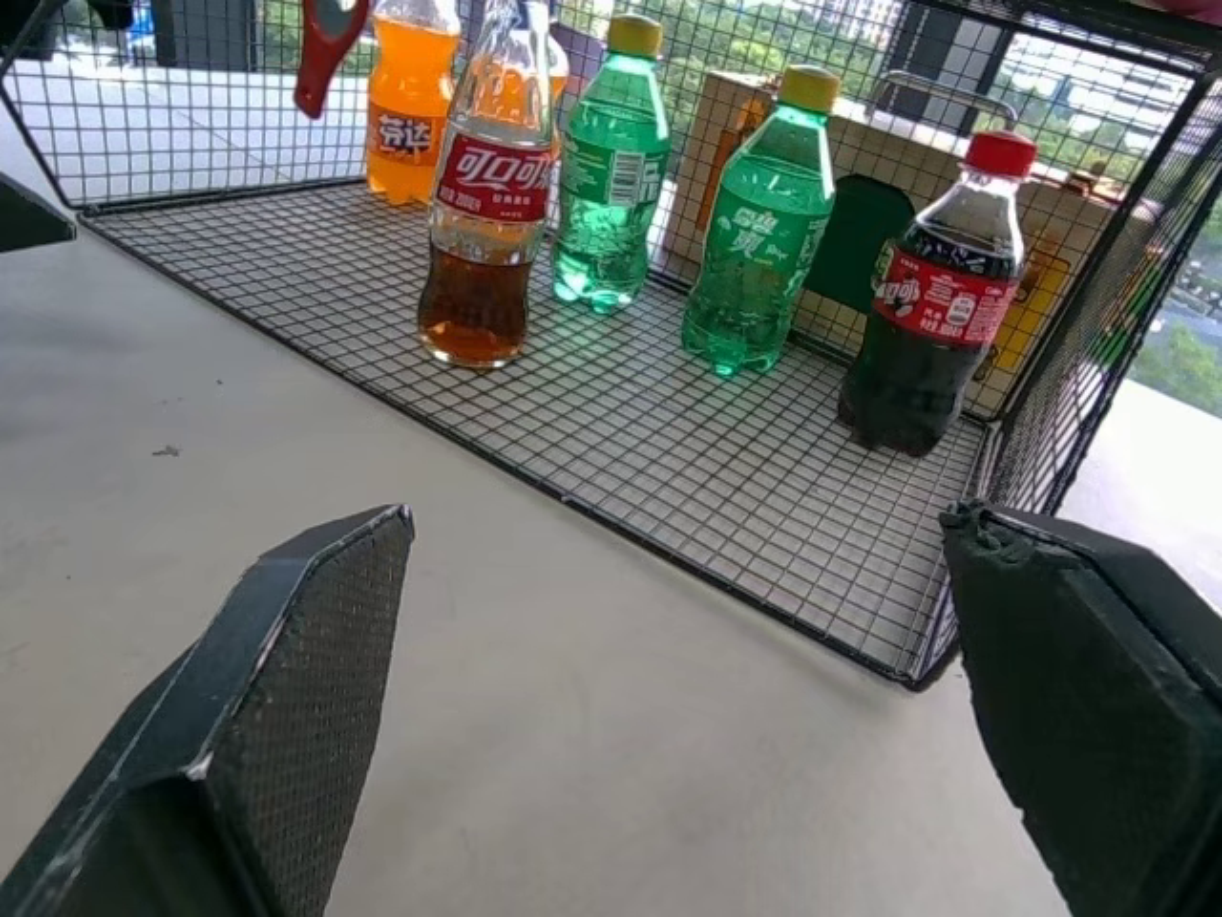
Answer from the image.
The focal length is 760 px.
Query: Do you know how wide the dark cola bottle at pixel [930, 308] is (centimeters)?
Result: My estimate is 6 centimeters.
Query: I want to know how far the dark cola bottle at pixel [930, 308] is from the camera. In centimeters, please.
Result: Approximately 36 centimeters.
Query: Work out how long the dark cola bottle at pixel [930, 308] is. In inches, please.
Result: Best guess, 6 inches.
